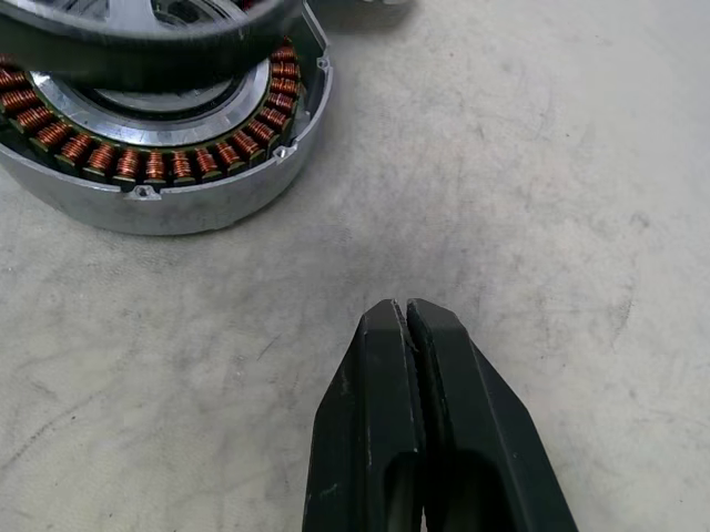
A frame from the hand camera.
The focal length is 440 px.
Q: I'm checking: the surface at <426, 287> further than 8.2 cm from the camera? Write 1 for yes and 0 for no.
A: 1
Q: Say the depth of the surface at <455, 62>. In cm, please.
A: Estimated at 17.1 cm.
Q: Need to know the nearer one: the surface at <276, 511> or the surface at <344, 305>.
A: The surface at <276, 511> is closer.
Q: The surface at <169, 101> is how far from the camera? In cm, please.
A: The depth is 10.1 cm.
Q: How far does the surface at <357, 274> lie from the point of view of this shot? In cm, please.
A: 12.4 cm.
